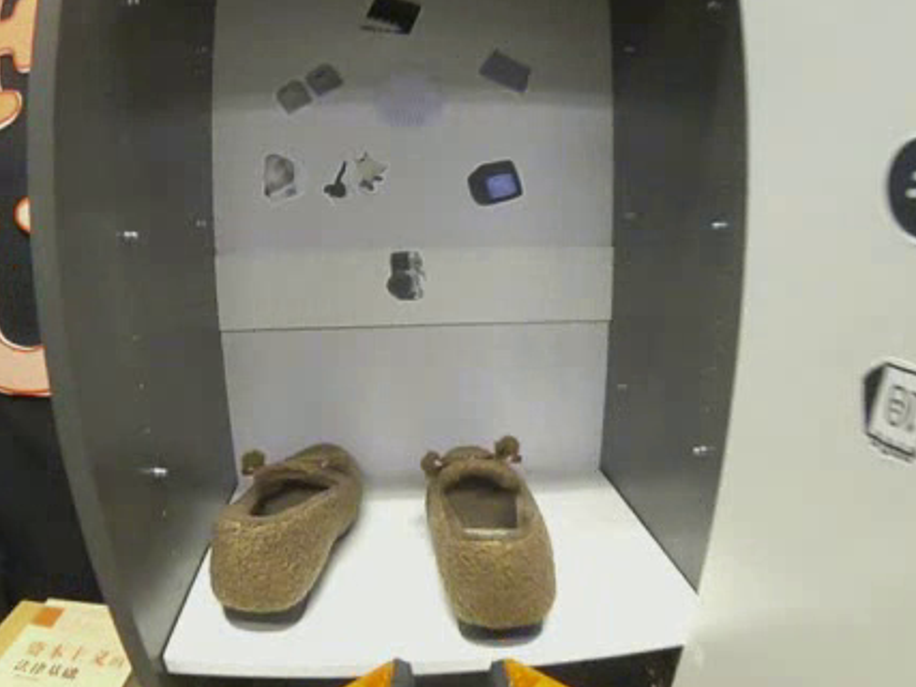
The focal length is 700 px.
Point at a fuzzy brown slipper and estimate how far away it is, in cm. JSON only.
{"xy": [505, 578], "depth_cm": 38.2}
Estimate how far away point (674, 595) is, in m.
0.418
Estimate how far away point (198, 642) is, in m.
0.375
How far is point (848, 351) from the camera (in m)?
0.244
